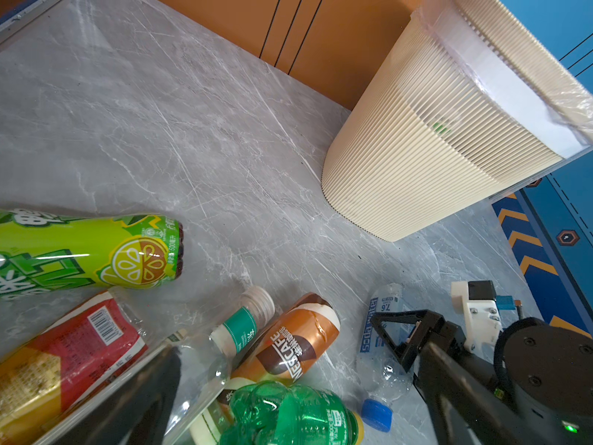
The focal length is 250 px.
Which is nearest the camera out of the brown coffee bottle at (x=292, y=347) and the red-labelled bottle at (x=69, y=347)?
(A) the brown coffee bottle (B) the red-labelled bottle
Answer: (B)
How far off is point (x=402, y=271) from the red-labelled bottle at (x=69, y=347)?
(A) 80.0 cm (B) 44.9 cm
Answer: (B)
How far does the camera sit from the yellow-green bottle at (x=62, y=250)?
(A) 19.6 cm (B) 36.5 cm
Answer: (A)
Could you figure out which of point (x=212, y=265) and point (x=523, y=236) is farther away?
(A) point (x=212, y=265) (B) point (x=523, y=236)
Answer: (B)
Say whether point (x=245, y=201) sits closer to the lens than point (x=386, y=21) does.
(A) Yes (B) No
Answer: (A)
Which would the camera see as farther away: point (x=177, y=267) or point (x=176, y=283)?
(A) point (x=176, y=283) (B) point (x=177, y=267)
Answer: (A)
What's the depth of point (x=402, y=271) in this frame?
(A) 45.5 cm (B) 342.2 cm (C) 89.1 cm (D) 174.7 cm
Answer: (A)
